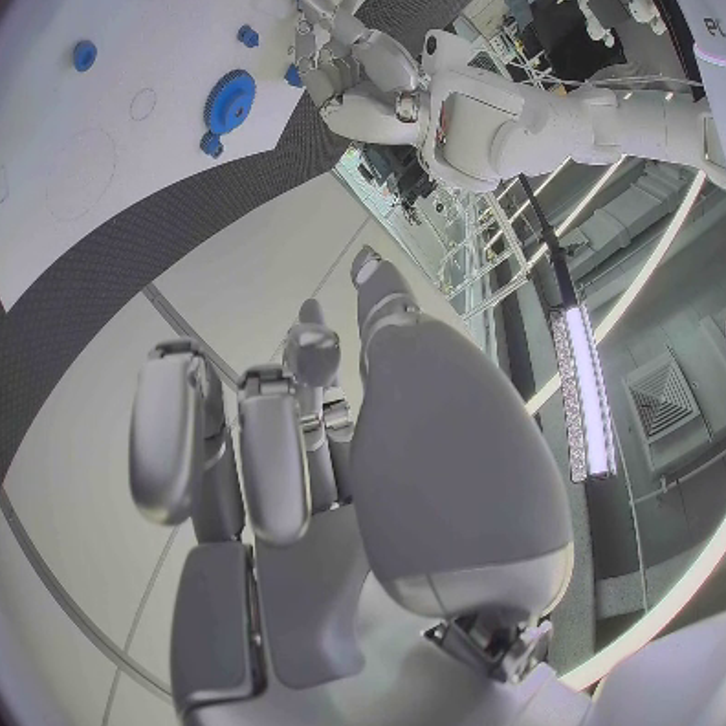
> How much distance lies between the spot at pixel (594, 373) and the spot at pixel (186, 220), point to point? Answer in cm. Reply in plain English.
The vector from the spot at pixel (594, 373) to the spot at pixel (186, 220) has a length of 85.9 centimetres.
> distance camera the spot at pixel (594, 373)
Answer in cm. Reply in plain English.
Measured from the camera, the spot at pixel (594, 373) is 44.0 centimetres away.
> the depth at the spot at pixel (307, 138)? Answer in cm. Reply in plain English.
The depth of the spot at pixel (307, 138) is 41.6 centimetres.
> What distance separates the spot at pixel (171, 283) from the camera? Answer in cm. Reply in plain English.
Measured from the camera, the spot at pixel (171, 283) is 69.6 centimetres away.
